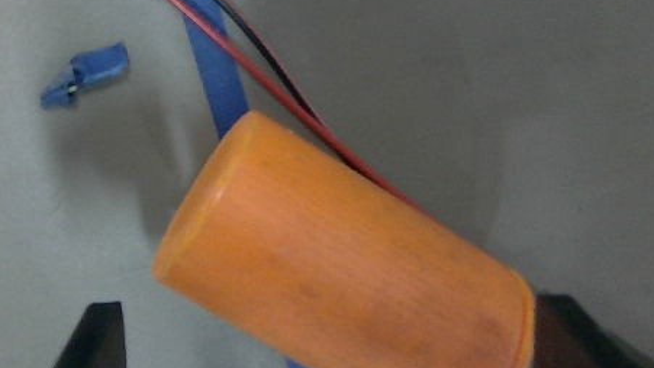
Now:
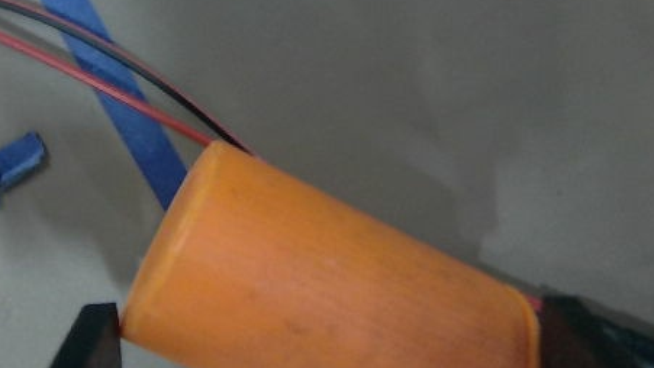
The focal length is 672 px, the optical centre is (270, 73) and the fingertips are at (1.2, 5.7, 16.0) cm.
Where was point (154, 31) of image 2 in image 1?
out of view
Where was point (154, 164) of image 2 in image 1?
[221, 98]
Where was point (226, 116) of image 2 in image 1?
[297, 70]
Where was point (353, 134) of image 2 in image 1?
[407, 111]
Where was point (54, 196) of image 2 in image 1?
[125, 110]
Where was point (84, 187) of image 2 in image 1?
[154, 106]
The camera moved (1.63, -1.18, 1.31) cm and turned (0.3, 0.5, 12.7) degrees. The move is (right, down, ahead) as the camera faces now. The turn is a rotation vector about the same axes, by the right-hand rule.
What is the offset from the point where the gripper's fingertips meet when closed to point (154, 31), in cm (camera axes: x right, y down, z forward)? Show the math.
Match in image 1: out of view, so can't triangulate
Estimated depth ≈ 16.2 cm
Right of the camera = (x − centre x) × depth / focal length = (154 − 270) × 16.2 / 672 = -2.8 cm
Down from the camera = (y − centre y) × depth / focal length = (31 − 73) × 16.2 / 672 = -1.0 cm
Offset = (right, down, depth) − fingertips = (-2.8, -1.0, 16.2) − (1.2, 5.7, 16.0) = (-4.0, -6.7, 0.2) cm
Between the fingers? no
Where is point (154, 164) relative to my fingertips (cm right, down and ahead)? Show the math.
Match in image 1: (221, 98)
Lens distortion: small
With the camera's turn undone = (221, 98) rotated by (-0.3, -0.5, -12.7) degrees = (222, 112)
Parallax in x = 222 − 154 = 68 px
Pixels from centre = 222 − 270 = -48 px
Depth = (focal length × move right − pixels from centre × move ahead) / parallax = (672 × 1.63 − (-48) × 1.31) / 68 = (1095.36 − (-62.88)) / 68 = 1158.24 / 68 = 17.0 cm
Right of the camera = (x − centre x) × depth / focal length = (154 − 270) × 17.0 / 672 = -2.9 cm
Down from the camera = (y − centre y) × depth / focal length = (164 − 73) × 17.0 / 672 = 2.3 cm
Offset = (right, down, depth) − fingertips = (-2.9, 2.3, 17.0) − (1.2, 5.7, 16.0) = (-4.1, -3.4, 1.0) cm
Between the fingers? no
